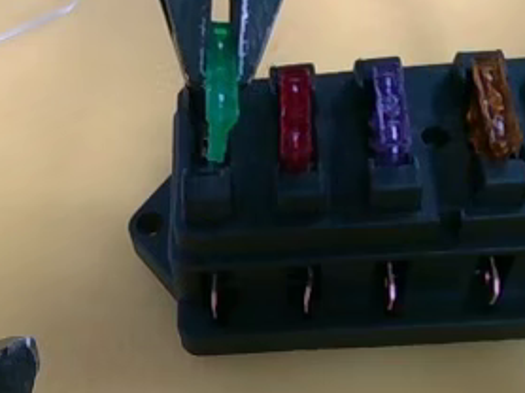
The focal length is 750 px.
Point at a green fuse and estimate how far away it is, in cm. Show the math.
Location: (218, 106)
Edge pixels: (221, 21), (221, 161)
Apparent span = 161 − 21 = 140 px
Actual span ≈ 2.2 cm
Distance = focal length × actual span ÷ apparent span = 750 × 2.2 ÷ 140 = 11.8 cm
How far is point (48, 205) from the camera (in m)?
0.16
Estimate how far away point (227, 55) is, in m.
0.12
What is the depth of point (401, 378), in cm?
13.5
